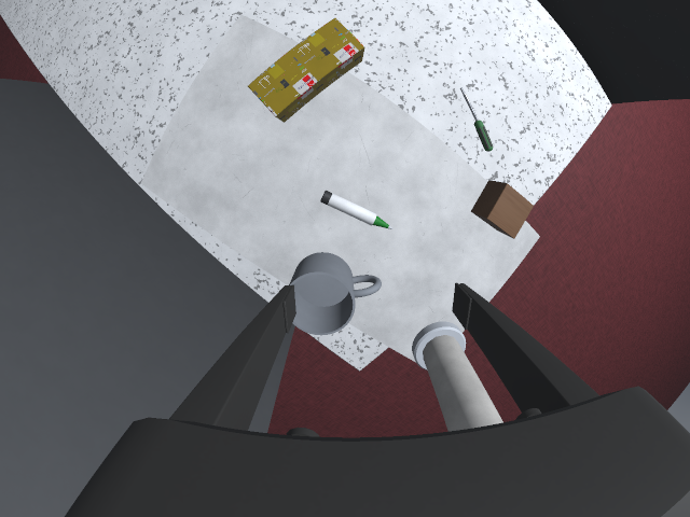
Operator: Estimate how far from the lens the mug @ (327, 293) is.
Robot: 43 cm or so.
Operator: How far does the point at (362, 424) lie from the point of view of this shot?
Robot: It's about 134 cm away.
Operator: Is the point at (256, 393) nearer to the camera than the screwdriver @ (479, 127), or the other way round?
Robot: The point at (256, 393).
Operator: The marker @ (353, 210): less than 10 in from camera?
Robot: No
